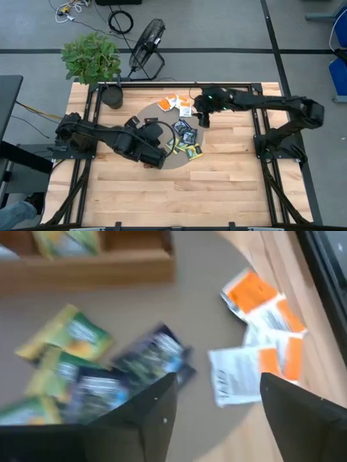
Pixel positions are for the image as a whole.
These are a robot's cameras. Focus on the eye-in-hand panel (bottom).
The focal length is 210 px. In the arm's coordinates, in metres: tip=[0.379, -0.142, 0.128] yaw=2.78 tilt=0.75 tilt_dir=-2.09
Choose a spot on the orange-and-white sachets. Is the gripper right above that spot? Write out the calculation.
Orange-and-white sachets: pixel (262, 358)
Going straight down, the gripper lands at: (192, 407)
Offset right in the picture ≈ 0.080 m
Offset up in the picture ≈ 0.056 m
Picture right, in the arm's axes = (cos(yaw), sin(yaw)) = (cos(2.78), sin(2.78)) = (-0.935, 0.354)
Picture up, in the arm's axes = (-sin(yaw), cos(yaw)) = (-0.354, -0.935)
Move = offset right × picture right + offset up × picture up = 0.080 × (-0.935, 0.354) + 0.056 × (-0.354, -0.935) = (-0.095, -0.024) m
Target = tip + move = (0.379, -0.142) + (-0.095, -0.024) = (0.284, -0.166) m
Distance to move = √((-0.095)² + (-0.024)²) = 0.098 m
Lined up (within 0.02 m)? 0.098 ≥ 0.02, so no
